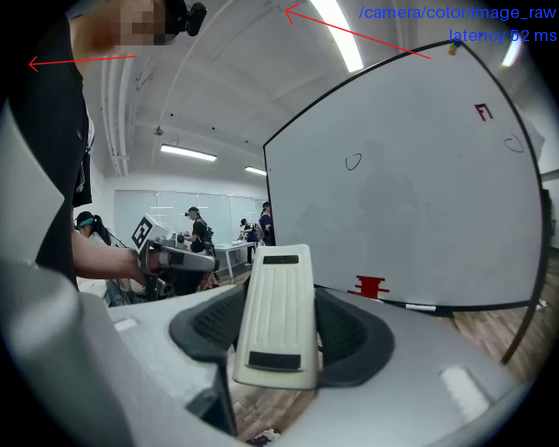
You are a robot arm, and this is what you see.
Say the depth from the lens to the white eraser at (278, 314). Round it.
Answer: Approximately 3 inches.
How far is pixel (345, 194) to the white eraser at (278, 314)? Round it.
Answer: Approximately 21 inches.
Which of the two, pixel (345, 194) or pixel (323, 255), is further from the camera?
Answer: Pixel (323, 255).
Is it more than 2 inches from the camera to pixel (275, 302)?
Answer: Yes.
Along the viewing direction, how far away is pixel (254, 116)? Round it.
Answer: Approximately 111 inches.
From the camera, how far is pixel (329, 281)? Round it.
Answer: Approximately 23 inches.
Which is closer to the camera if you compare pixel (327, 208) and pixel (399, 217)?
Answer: Pixel (399, 217).
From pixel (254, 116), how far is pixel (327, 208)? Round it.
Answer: Approximately 143 inches.
